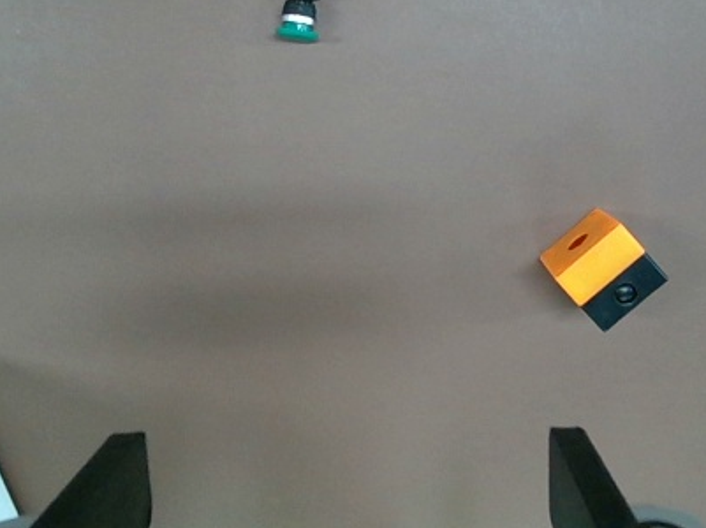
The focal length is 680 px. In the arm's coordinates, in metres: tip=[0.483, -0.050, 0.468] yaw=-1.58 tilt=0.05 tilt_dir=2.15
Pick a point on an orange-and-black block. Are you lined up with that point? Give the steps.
Orange-and-black block: pixel (595, 261)
Going straight down, the gripper lands at: (401, 182)
Offset right in the picture ≈ 0.163 m
Offset up in the picture ≈ -0.059 m
Picture right, in the arm's axes = (cos(yaw), sin(yaw)) = (cos(-1.58), sin(-1.58)) = (-0.009, -1.000)
Picture up, in the arm's axes = (-sin(yaw), cos(yaw)) = (1.000, -0.009)
Move = offset right · picture right + offset up · picture up = 0.163 · (-0.009, -1.000) + (-0.059) · (1.000, -0.009) = (-0.060, -0.162) m
New position = tip + move = (0.483, -0.050) + (-0.060, -0.162) = (0.423, -0.212) m
Length of the move = √((-0.060)² + (-0.162)²) = 0.173 m
Lined up (within 0.02 m)? 0.173 ≥ 0.02, so no
